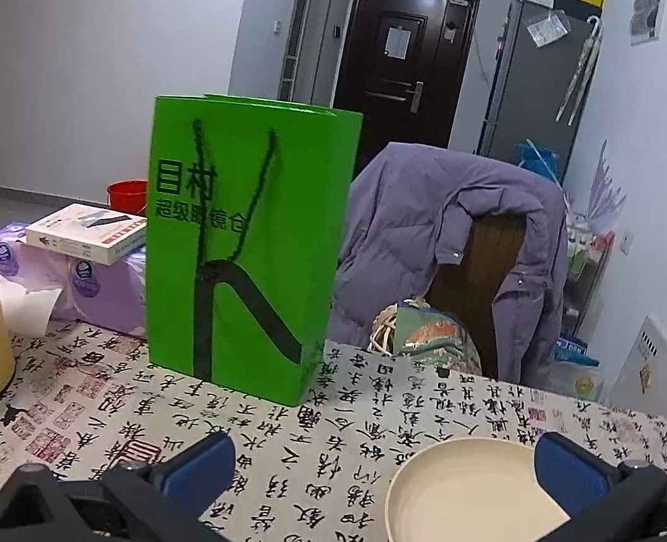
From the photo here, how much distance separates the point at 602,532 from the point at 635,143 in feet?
6.95

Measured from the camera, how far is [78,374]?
43.1 centimetres

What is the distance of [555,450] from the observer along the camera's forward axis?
0.11 metres

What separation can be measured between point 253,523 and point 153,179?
1.025ft

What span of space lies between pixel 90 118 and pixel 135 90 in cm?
41.6

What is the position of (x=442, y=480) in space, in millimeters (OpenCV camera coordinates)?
(95, 186, 382)

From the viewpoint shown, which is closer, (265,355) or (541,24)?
(265,355)

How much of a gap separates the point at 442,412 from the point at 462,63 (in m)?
4.52

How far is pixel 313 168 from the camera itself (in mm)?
377

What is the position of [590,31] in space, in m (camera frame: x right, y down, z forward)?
(1.526, -1.549, 2.332)

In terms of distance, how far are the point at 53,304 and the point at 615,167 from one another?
217.7 cm

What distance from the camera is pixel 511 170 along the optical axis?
40.85 inches

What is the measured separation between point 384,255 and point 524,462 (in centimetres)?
72.4

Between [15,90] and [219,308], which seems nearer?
[219,308]

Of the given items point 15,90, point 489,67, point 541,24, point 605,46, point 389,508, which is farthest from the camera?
point 489,67

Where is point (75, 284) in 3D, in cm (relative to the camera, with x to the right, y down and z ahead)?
(-31.1, 0.9, 50.4)

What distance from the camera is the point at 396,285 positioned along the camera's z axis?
106.8 centimetres

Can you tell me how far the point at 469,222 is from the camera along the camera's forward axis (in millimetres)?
1046

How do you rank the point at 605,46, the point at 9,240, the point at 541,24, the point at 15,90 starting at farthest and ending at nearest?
the point at 15,90
the point at 541,24
the point at 605,46
the point at 9,240

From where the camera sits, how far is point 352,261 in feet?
3.60

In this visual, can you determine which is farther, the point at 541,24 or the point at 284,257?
the point at 541,24

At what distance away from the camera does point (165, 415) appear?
0.41 metres

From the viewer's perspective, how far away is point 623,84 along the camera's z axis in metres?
1.87
